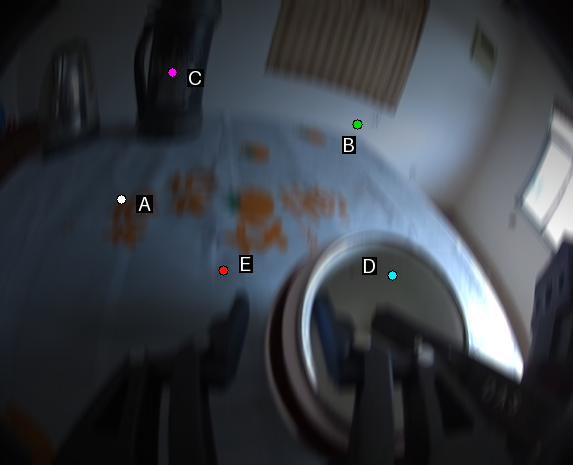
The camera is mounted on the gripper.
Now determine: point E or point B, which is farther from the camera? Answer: I'd go with point B.
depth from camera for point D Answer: Point D sits about 12.6 centimetres away.
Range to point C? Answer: Close to 23.2 centimetres.
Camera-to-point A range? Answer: It's roughly 19.3 centimetres from the lens.
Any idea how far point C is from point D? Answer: approx 39.3 centimetres
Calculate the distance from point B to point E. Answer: Looks like 191.2 centimetres.
